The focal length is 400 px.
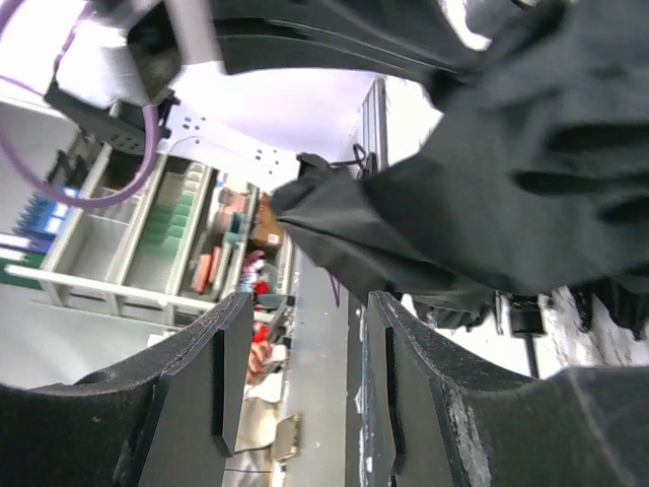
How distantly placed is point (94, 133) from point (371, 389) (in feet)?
1.502

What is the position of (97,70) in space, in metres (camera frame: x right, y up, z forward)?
(-0.112, 0.086, 0.192)

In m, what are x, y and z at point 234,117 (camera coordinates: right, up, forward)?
(-0.208, 0.288, 0.892)

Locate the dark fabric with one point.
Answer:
[507, 152]

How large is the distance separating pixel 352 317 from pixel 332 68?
47.5 cm

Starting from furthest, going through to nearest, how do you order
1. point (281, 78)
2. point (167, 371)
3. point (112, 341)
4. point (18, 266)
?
point (112, 341)
point (18, 266)
point (281, 78)
point (167, 371)

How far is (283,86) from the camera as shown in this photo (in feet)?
2.716

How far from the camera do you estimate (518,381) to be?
6.3 cm

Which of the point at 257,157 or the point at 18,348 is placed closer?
the point at 257,157

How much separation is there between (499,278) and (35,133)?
323.0 centimetres

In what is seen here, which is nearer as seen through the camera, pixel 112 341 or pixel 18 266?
pixel 18 266

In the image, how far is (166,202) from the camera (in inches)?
99.76

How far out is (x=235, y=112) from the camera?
34.57 inches

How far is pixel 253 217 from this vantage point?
2491 millimetres

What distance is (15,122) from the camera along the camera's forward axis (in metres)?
2.600

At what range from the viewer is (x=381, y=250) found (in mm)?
195

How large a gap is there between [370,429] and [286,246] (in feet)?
6.592

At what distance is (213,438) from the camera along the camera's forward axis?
0.094 metres
